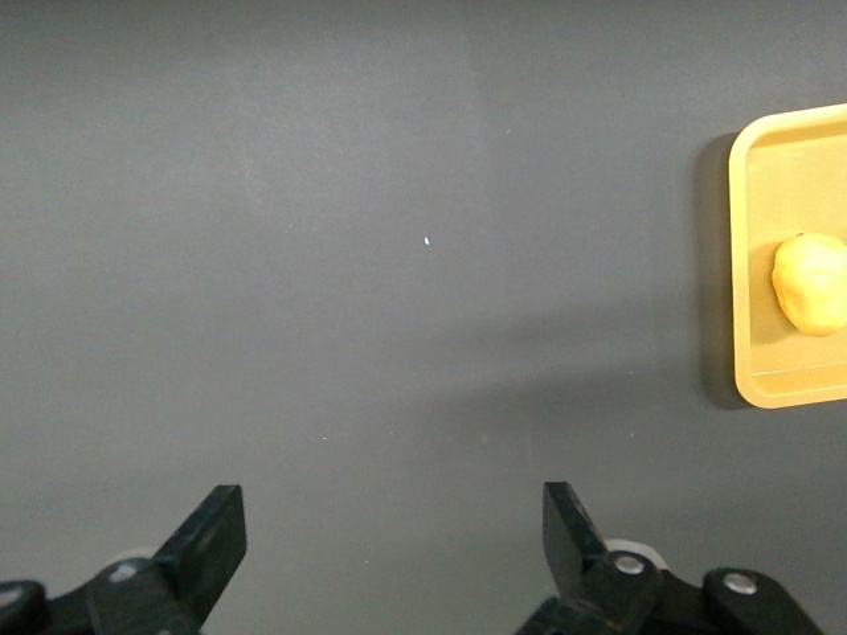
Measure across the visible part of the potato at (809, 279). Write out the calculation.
Actual size ≈ 8.8 cm
Opposite edges: (809, 233), (809, 334)
Apparent size = 334 − 233 = 101 px
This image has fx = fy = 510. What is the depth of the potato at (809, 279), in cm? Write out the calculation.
Distance = focal length × actual size / apparent size = 510 × 8.8 / 101 = 44.4 cm
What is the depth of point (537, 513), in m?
0.535
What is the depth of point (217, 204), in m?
0.475
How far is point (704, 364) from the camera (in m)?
0.504
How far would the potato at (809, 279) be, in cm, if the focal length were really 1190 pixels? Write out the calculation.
Distance = focal length × actual size / apparent size = 1190 × 8.8 / 101 = 103.7 cm
